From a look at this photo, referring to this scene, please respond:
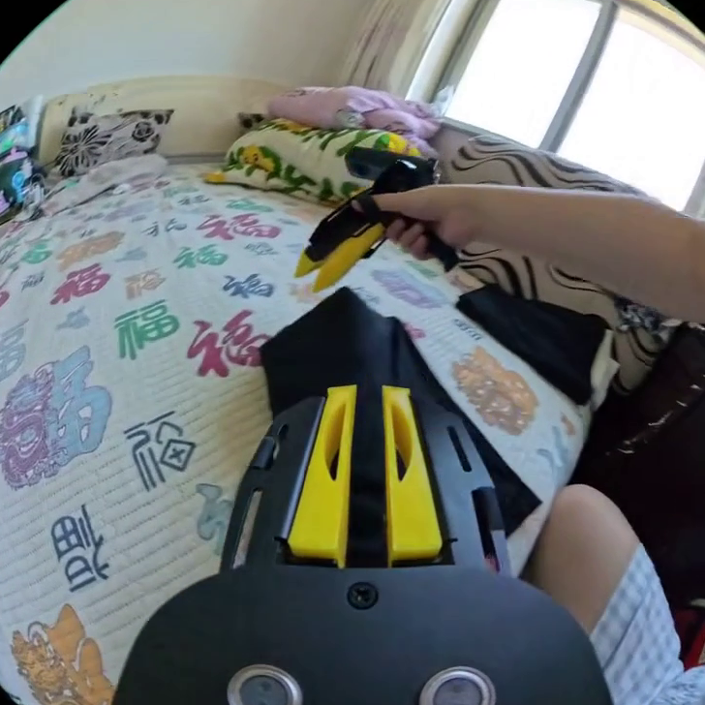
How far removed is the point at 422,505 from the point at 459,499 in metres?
0.011

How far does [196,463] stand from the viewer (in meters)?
0.202

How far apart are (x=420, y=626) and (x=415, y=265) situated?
28.85 inches

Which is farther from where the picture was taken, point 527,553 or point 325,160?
point 325,160

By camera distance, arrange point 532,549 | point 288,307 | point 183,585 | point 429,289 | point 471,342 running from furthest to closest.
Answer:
point 429,289
point 471,342
point 288,307
point 532,549
point 183,585

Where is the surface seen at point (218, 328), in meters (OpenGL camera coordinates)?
(-0.168, 0.032, -0.321)

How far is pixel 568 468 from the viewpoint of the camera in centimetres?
32.4

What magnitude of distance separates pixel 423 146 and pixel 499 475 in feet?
3.790

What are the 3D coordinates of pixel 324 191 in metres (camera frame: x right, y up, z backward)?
(-0.107, 0.598, -0.919)

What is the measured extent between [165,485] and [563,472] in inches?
19.51

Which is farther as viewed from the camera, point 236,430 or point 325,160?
point 325,160

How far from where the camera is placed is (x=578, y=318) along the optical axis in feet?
1.816

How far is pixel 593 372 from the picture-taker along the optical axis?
1.534ft

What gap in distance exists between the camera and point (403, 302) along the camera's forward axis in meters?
0.500

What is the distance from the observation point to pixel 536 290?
2.215ft

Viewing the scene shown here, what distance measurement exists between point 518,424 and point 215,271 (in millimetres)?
529

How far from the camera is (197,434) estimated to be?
8.69 inches

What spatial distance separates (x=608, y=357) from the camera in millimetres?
497

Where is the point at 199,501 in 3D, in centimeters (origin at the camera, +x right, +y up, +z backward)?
(-12.7, -11.6, -18.0)

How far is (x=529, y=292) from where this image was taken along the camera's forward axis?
2.256 feet

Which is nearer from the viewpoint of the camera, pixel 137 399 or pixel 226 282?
pixel 137 399

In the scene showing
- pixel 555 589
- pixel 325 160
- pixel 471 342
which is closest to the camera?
pixel 555 589

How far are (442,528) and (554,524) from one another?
0.317 metres
